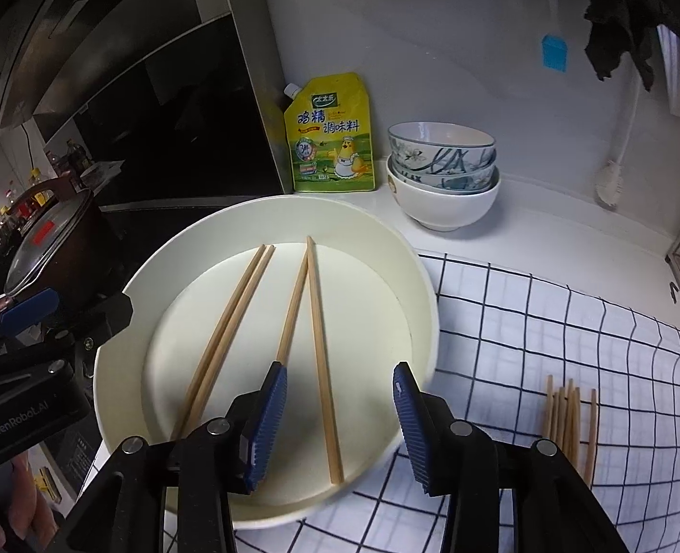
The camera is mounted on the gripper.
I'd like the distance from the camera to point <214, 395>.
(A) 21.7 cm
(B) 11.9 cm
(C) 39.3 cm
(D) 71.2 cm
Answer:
(A)
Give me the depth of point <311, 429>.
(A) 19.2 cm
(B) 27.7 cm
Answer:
(A)
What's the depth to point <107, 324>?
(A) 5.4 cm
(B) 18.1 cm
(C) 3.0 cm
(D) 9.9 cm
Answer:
(D)
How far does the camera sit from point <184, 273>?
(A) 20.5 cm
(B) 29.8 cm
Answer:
(B)
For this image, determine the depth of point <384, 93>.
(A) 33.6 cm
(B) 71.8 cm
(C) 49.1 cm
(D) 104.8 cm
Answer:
(A)
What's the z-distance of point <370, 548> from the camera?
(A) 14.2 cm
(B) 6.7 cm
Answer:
(A)
